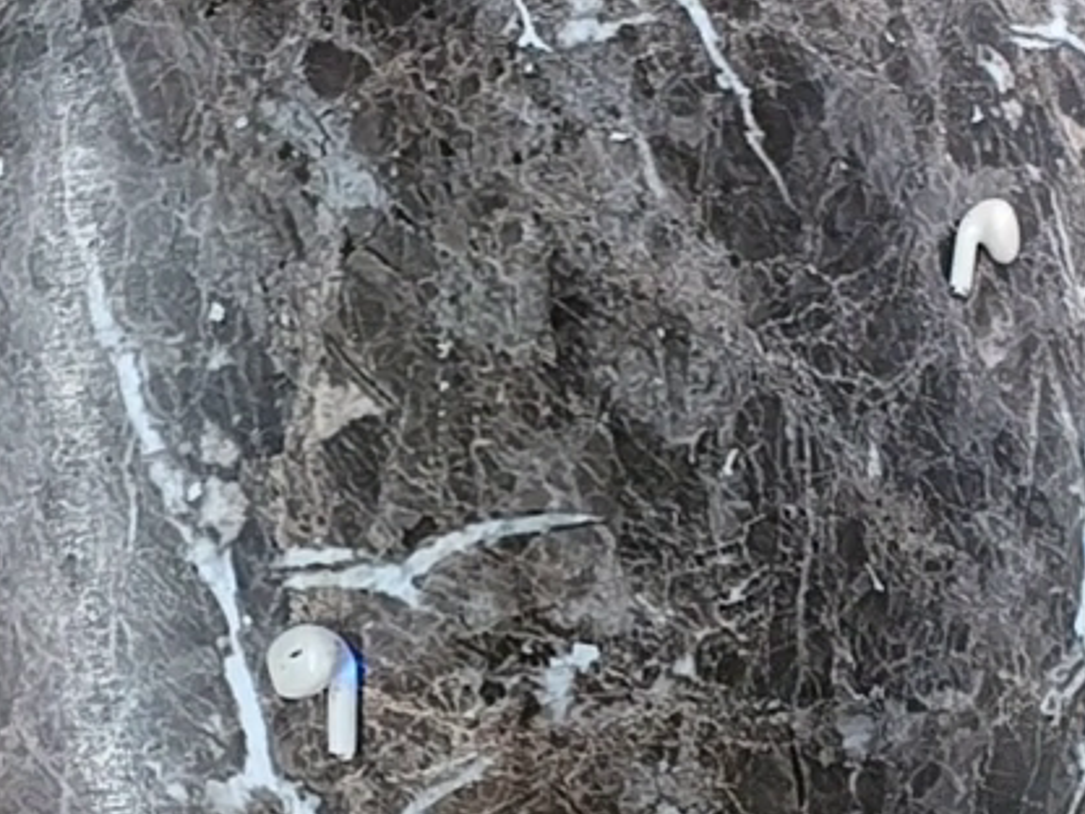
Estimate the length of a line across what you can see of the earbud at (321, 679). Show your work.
Actual span ≈ 2.5 cm
Endpoints: (281, 634), (358, 719)
Span in the image = √((358 - 281)² + (719 - 634)²) = 115 px
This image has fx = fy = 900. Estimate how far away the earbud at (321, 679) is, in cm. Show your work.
Depth = focal length × actual span / span in the image = 900 × 2.5 / 115 = 19.6 cm
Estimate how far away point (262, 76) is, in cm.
20.6
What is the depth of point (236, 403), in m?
0.20
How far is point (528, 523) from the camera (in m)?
0.20
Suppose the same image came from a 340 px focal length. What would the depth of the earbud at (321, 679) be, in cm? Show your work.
Depth = focal length × actual span / span in the image = 340 × 2.5 / 115 = 7.4 cm
